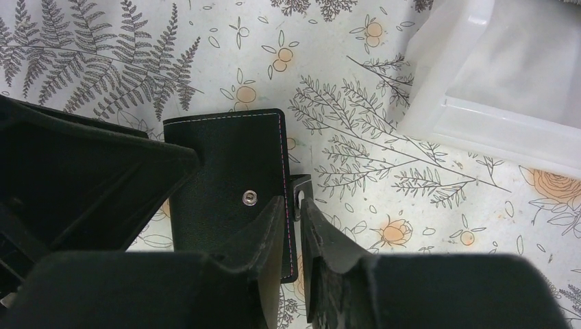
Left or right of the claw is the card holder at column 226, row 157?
left
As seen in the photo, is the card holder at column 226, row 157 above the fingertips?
yes
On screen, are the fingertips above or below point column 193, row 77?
below
